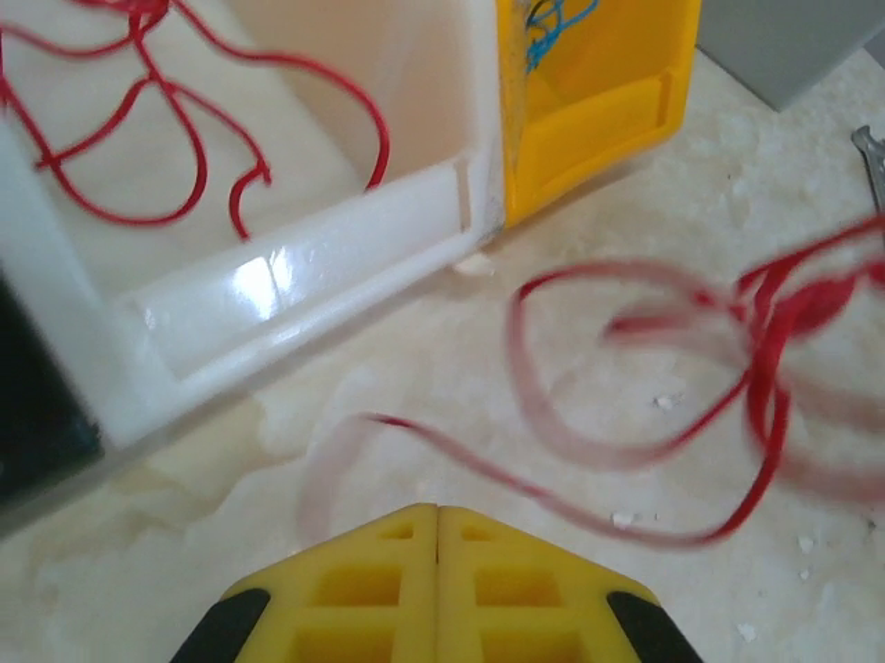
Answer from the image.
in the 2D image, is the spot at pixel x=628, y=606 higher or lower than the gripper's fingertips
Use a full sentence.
In the 2D image, the spot at pixel x=628, y=606 appears lower than the gripper's fingertips.
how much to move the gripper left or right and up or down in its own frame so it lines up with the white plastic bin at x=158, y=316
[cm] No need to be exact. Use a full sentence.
In gripper coordinates, pointing the fingers straight at the white plastic bin at x=158, y=316 calls for a shift of 5 centimetres to the left and 3 centimetres up.
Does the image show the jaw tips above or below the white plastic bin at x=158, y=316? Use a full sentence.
The jaw tips appear below the white plastic bin at x=158, y=316 in the image.
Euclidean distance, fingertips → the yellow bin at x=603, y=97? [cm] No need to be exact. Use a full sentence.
The yellow bin at x=603, y=97 lies roughly 17 centimetres from the fingertips.
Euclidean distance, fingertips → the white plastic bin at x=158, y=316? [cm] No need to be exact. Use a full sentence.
The white plastic bin at x=158, y=316 lies roughly 7 centimetres from the fingertips.
